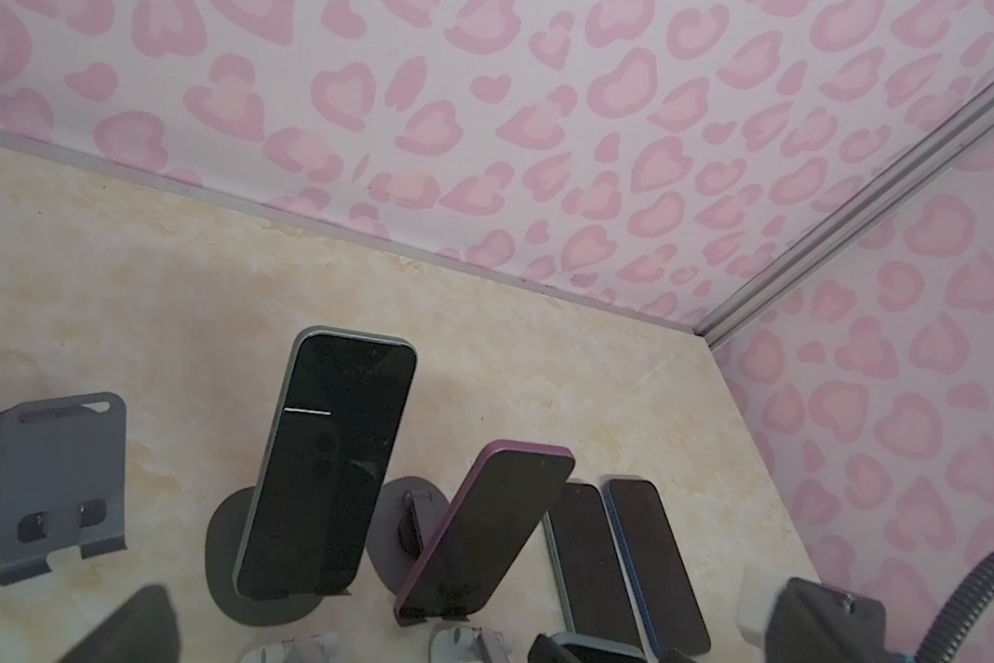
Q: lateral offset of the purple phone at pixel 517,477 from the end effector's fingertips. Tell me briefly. About 1.2 in to the right.
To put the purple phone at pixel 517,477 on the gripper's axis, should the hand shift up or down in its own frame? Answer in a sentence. In gripper coordinates, pointing straight at the purple phone at pixel 517,477 requires the gripper to move down.
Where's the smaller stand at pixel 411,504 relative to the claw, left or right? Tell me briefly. Looks like left.
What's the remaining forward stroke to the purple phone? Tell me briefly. 9.0 in ahead.
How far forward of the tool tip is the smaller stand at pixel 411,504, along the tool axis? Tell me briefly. About 11.3 in.
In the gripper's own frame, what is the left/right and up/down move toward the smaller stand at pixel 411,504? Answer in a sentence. Go 1.6 in to the left and 10.8 in down.
